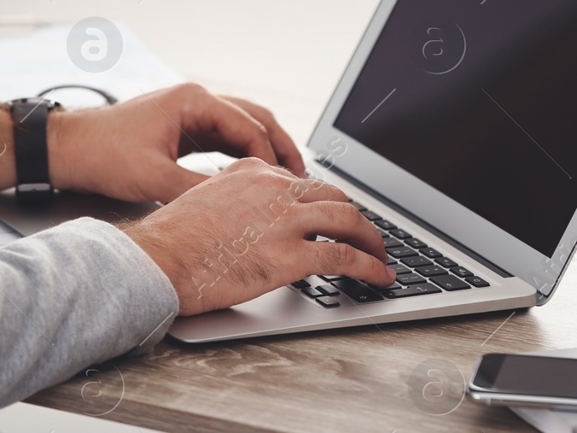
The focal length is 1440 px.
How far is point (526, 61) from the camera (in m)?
0.889
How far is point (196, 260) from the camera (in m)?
0.775
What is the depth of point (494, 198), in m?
0.883
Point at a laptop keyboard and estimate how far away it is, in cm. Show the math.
Location: (406, 266)
Endpoints: (291, 284), (488, 282)
Span in the image = sqrt((488 - 291)^2 + (284 - 282)^2) = 197 px
Actual span: about 11.5 cm
Depth = focal length * actual span / span in the image = 1440 * 11.5 / 197 = 84.1 cm
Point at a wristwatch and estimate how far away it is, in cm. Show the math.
Location: (32, 143)
Endpoints: (32, 97), (32, 193)
Span in the image = 193 - 97 = 96 px
Actual span: about 6.6 cm
Depth = focal length * actual span / span in the image = 1440 * 6.6 / 96 = 99.0 cm
